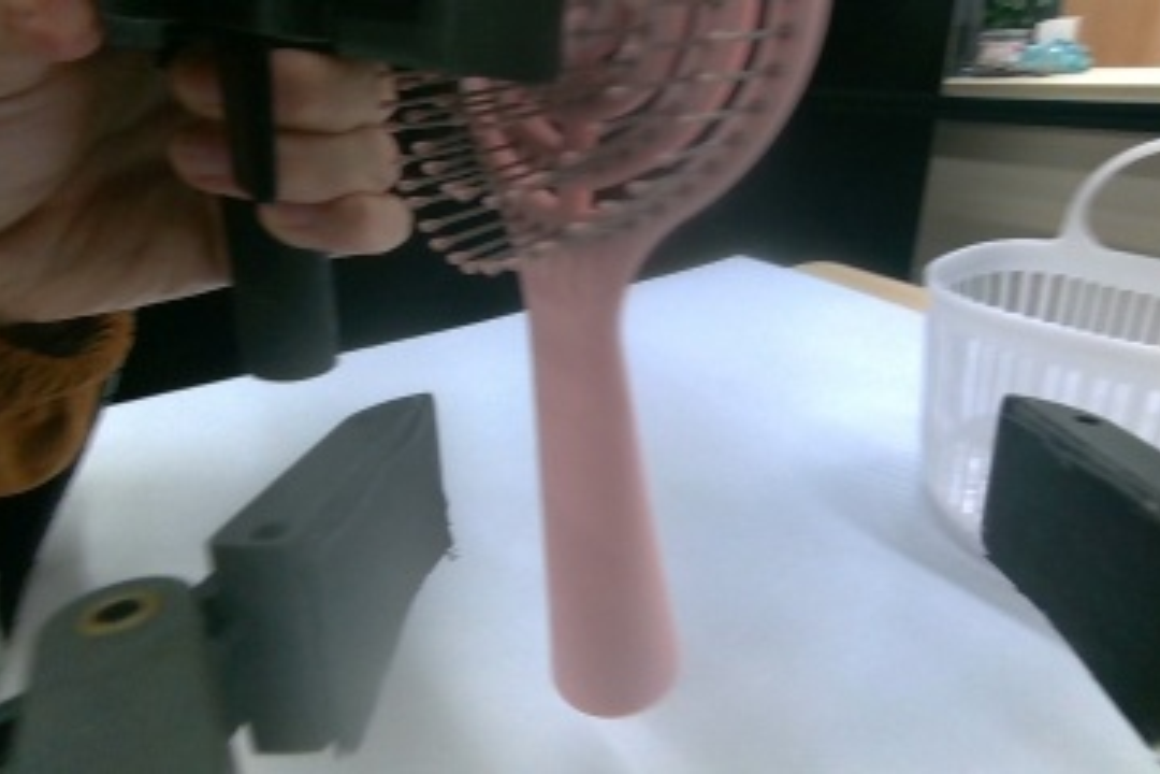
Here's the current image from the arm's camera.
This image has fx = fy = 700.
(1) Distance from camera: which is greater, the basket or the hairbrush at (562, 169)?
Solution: The basket.
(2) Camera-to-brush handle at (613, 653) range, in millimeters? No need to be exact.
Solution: 141 millimetres.
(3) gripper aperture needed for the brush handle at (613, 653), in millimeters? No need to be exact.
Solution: 19 millimetres.
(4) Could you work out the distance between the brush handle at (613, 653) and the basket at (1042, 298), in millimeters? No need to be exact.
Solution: 251 millimetres.
